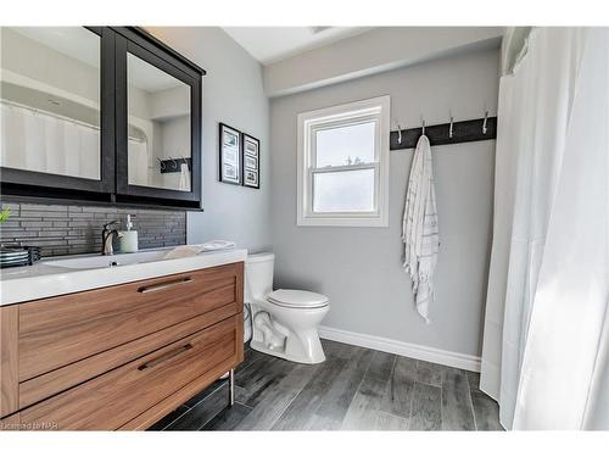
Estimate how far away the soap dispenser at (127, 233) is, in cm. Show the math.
Endpoints: (127, 213), (129, 252)
Actual size ≈ 19.0 cm
Size in pixels = sqrt((129 - 127)^2 + (252 - 213)^2) = 39 px
Focal length ≈ 260 px
Depth = focal length * actual size / size in pixels = 260 * 19.0 / 39 = 126.7 cm
